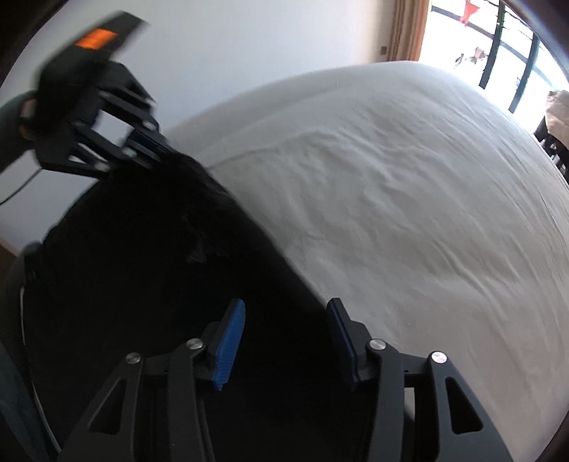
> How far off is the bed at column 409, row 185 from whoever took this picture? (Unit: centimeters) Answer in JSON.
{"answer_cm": 20}
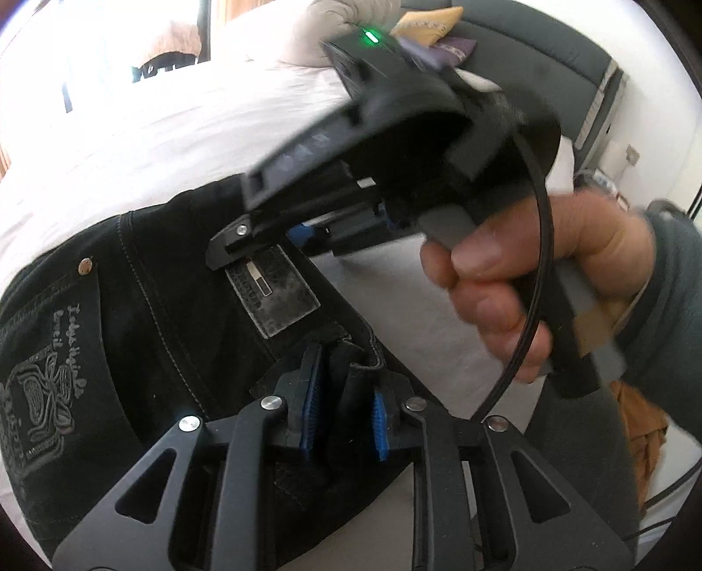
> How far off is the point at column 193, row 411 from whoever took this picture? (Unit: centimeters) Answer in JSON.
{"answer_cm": 12}
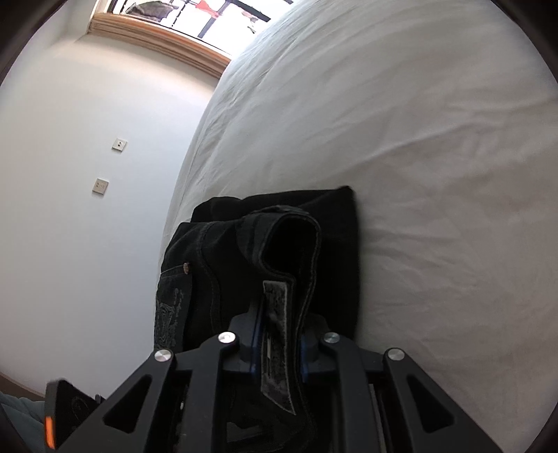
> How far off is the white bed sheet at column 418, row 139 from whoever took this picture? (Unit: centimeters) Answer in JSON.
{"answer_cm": 10}
